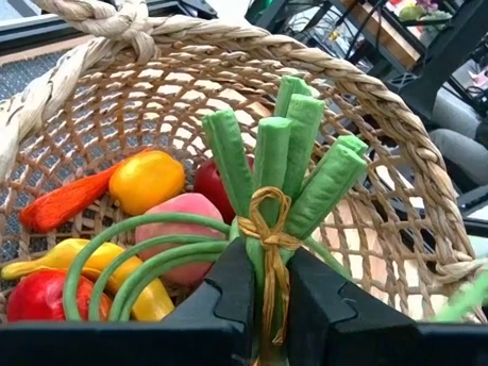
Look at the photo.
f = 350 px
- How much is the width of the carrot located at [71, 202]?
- About 2.5 centimetres
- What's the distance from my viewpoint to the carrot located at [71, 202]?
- About 27.3 centimetres
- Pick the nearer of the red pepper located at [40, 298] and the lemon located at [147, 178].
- The red pepper
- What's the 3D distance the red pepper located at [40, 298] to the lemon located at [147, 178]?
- About 12.4 centimetres
